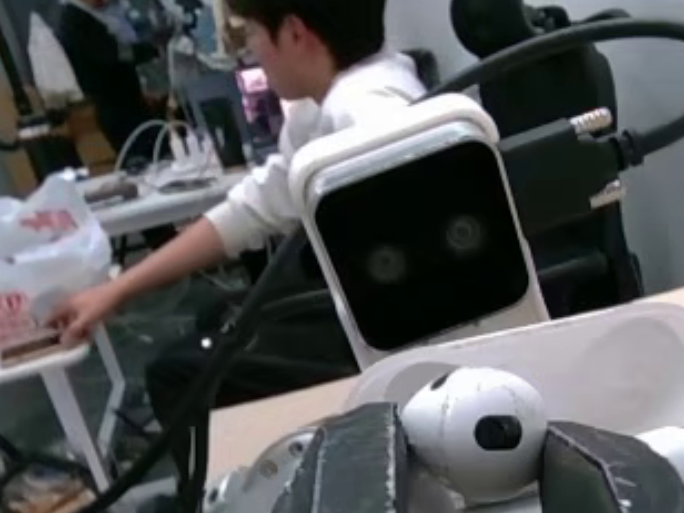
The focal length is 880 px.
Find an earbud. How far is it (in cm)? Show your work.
Location: (476, 416)
Opposite edges: (427, 465), (541, 399)
Size in the image = sqrt((541 - 427)^2 + (465 - 399)^2) = 132 px
Physical size ≈ 1.5 cm
Depth = focal length * physical size / size in the image = 880 * 1.5 / 132 = 10.0 cm
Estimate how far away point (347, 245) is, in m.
0.182
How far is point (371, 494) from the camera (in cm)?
7.4
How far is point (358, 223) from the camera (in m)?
0.180
